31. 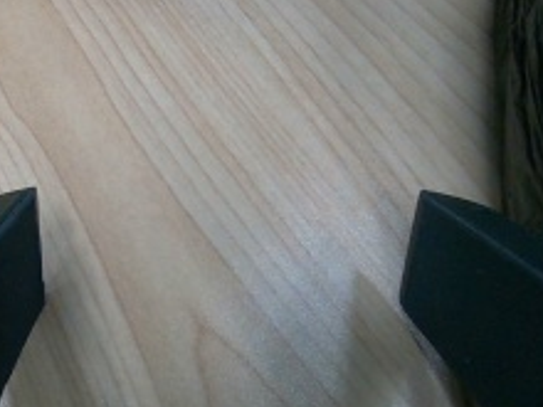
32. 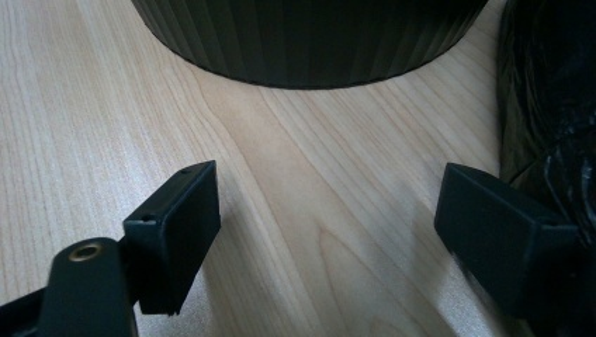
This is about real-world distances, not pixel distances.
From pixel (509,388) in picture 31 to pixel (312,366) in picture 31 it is 0.038m.
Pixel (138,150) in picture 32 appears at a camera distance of 0.120m.
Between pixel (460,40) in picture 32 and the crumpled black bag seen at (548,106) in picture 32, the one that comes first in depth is the crumpled black bag seen at (548,106) in picture 32.
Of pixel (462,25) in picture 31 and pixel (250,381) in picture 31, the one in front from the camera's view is pixel (250,381) in picture 31.
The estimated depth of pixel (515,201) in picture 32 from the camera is 0.066m.
